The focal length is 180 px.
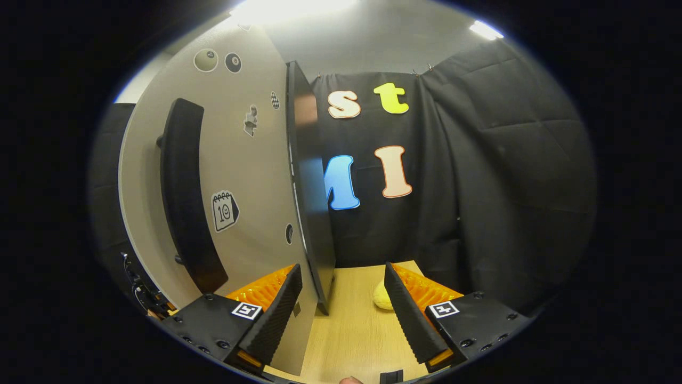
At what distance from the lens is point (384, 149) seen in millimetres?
788

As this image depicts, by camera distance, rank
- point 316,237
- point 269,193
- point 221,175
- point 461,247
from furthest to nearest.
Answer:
point 461,247, point 316,237, point 269,193, point 221,175

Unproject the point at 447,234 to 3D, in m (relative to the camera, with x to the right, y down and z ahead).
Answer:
(0.526, 0.220, 0.721)

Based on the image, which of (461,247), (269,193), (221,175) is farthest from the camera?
(461,247)

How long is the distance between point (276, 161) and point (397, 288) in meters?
0.282

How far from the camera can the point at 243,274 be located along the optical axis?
0.159 meters

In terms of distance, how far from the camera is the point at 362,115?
79.4 cm

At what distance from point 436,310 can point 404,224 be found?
784mm

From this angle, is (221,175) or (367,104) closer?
(221,175)

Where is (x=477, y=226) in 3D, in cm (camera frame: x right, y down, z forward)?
(61.5, 15.9, 58.9)

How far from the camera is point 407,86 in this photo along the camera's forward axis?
77.4 cm

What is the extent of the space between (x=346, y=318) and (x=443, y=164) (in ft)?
2.720

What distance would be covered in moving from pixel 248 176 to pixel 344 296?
0.568 metres

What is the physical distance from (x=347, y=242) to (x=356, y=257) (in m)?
0.105

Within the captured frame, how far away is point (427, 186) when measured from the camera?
0.756 metres

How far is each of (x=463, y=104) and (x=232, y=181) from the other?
3.118ft

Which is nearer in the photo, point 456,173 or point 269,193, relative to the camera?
point 269,193

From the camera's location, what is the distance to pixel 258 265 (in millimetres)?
196

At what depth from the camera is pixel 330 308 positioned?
46.2 cm

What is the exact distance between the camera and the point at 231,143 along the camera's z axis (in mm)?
164

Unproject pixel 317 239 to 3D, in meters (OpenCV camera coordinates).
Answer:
(-0.065, 0.129, 0.433)

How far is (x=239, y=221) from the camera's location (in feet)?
0.577
